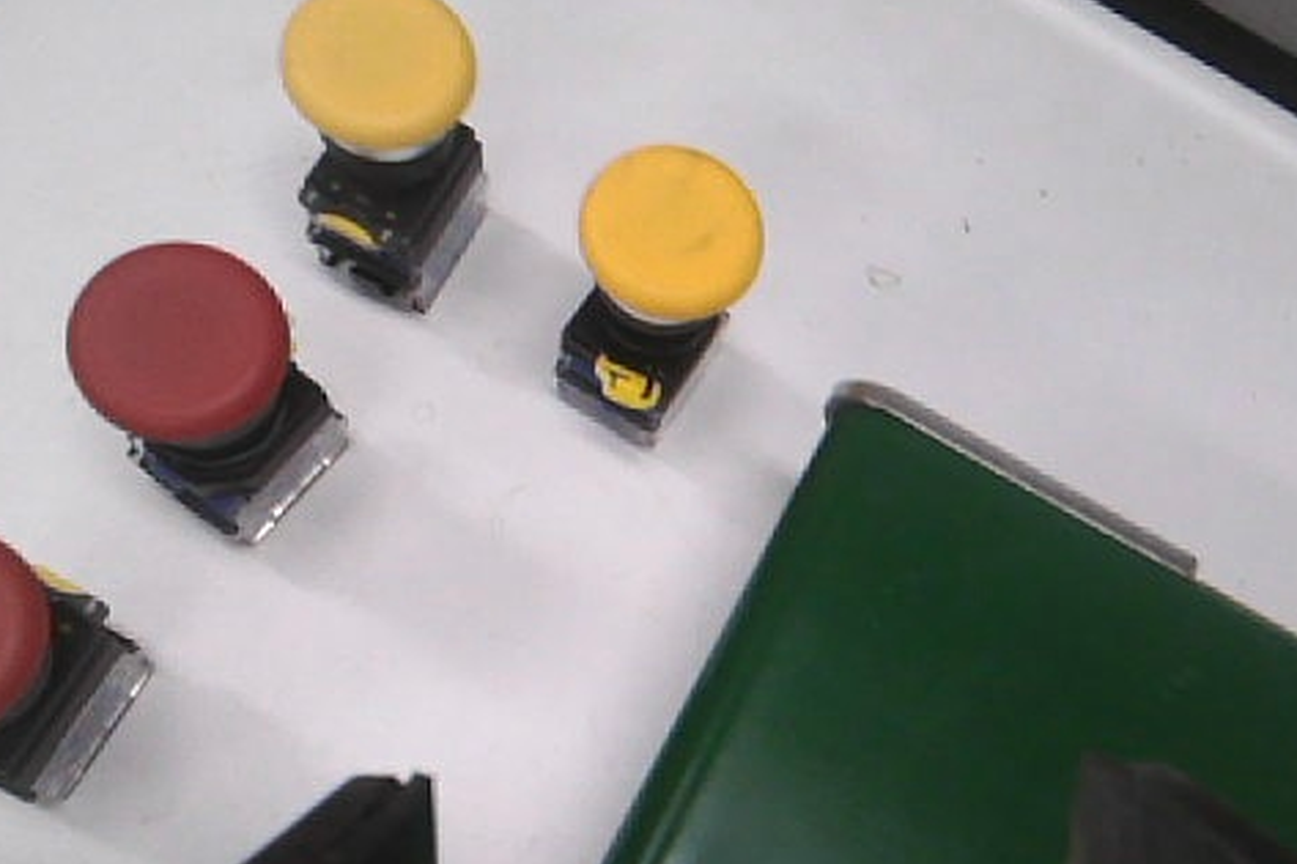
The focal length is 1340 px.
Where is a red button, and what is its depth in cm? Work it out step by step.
Position in the image: (176, 325)
Endpoints: (179, 242), (179, 442)
Size in the image = 442 - 242 = 200 px
True size ≈ 3.8 cm
Depth = focal length · true size / size in the image = 1340 · 3.8 / 200 = 25.5 cm
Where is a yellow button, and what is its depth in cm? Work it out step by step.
Position in the image: (670, 215)
Endpoints: (582, 233), (760, 233)
Size in the image = 760 - 582 = 178 px
True size ≈ 3.6 cm
Depth = focal length · true size / size in the image = 1340 · 3.6 / 178 = 27.1 cm
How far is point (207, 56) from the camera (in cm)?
34.5
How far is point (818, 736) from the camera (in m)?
0.252
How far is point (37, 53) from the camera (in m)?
0.337
